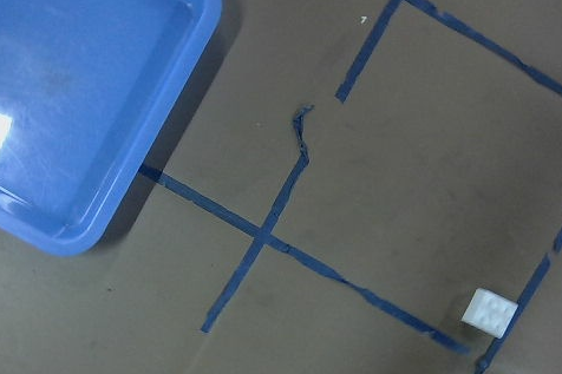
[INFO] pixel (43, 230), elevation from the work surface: 25 millimetres
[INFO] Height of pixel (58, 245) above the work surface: 31 millimetres
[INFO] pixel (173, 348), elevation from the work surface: 0 millimetres
